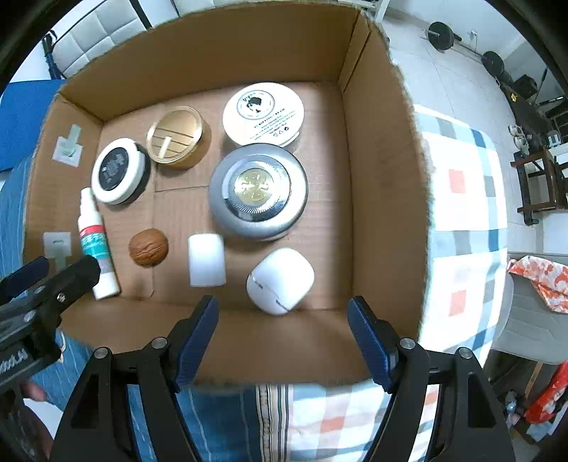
Query: Which of these is closer to the viewer: the surface at (207, 204) or the printed white lid @ (263, 114)?
Result: the printed white lid @ (263, 114)
Query: If I drew a straight line from the white rounded case @ (280, 281) to the printed white lid @ (263, 114), how long would it be?
Result: 13.6 centimetres
Query: Who's closer to the camera, the surface at (321, 383) or the white rounded case @ (280, 281)?
Result: the surface at (321, 383)
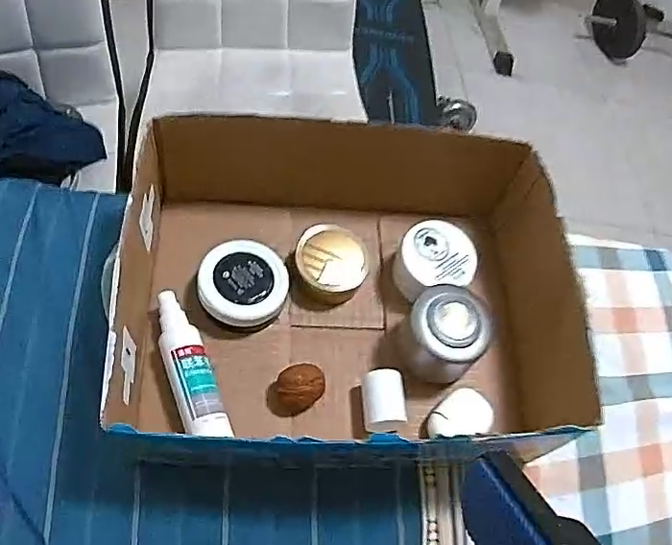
Query: Which of these is closer to the viewer: the surface at (519, 286) or the surface at (272, 6)?
Result: the surface at (519, 286)
Query: If I drew a straight line from the surface at (462, 531) to the surface at (519, 286), how long would it be?
Result: 22.0 centimetres
